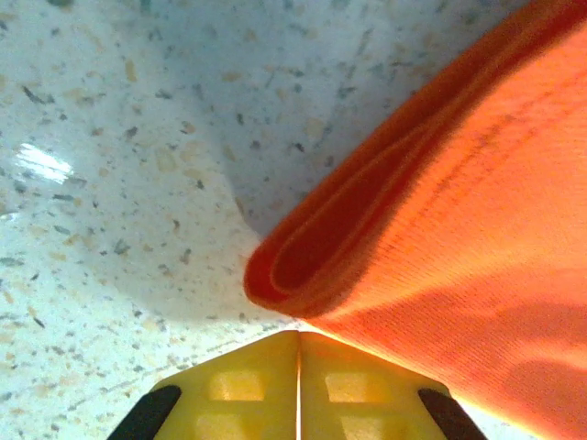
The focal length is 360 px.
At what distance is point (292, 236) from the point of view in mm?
82

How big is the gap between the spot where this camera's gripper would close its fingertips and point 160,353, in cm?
3.7

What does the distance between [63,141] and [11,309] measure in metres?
0.043

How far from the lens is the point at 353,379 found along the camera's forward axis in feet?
0.230

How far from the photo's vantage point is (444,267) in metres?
0.088

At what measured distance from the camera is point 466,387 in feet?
0.370

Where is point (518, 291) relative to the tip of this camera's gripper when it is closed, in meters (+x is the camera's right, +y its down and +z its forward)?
(0.063, -0.014, 0.007)

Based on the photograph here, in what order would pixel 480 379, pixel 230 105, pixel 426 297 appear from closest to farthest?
1. pixel 230 105
2. pixel 426 297
3. pixel 480 379

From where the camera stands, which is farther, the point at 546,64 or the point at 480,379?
the point at 480,379

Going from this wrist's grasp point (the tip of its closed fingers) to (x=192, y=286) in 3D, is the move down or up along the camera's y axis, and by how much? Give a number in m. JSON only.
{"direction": "up", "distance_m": 0.018}

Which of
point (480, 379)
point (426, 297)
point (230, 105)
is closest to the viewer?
point (230, 105)

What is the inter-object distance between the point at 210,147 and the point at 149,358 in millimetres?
62

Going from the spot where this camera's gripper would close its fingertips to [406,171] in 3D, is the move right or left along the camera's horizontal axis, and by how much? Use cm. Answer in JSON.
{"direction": "right", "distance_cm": 2.3}

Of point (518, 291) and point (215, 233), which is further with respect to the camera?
point (518, 291)

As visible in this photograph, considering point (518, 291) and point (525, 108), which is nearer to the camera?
point (525, 108)

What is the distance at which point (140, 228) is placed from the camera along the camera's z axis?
75 mm

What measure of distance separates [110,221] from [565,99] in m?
0.098

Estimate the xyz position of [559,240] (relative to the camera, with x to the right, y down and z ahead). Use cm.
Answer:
(7.0, 0.6, 9.3)

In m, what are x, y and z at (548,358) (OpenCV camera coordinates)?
(0.085, 0.046, 0.117)

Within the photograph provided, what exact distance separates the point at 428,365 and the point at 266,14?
0.099 meters

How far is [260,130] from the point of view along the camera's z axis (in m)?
0.070

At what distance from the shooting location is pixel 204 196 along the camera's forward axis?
7.5cm

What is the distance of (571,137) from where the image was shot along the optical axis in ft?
0.258

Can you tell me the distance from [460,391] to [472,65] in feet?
0.324

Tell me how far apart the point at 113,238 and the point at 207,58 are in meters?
0.042

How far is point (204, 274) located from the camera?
0.085 metres

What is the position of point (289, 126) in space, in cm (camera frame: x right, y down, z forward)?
(-0.1, -1.8, 7.1)
